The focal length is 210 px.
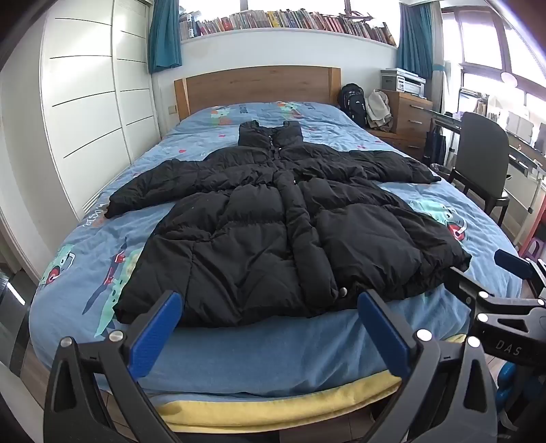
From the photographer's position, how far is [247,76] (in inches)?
60.79

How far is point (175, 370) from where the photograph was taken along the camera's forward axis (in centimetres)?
21.1

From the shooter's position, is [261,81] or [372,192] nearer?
[372,192]

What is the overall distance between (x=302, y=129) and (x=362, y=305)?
49.66 inches

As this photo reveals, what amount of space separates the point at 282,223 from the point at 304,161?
32.3 cm

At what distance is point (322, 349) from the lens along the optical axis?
0.241 metres

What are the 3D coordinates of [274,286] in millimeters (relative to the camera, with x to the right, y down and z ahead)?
(6, 70, 253)

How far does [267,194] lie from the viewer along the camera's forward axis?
0.412m

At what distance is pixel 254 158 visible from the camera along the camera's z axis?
66.6 centimetres

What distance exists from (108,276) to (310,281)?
400 mm

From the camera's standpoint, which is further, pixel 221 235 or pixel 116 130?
pixel 116 130

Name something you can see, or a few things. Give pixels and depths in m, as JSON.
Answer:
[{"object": "black puffer coat", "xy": [273, 218], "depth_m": 0.373}, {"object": "blue bed", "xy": [273, 357], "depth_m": 0.236}, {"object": "wooden headboard", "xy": [256, 85], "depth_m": 1.597}]

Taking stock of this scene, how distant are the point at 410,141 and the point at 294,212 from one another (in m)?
2.021

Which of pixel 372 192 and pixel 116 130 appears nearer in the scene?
pixel 372 192

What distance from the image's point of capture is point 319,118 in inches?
54.02

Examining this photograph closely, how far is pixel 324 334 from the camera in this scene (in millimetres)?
253

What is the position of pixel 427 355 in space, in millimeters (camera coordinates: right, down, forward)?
(57, 45, 49)

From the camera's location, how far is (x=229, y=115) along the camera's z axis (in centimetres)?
144.0
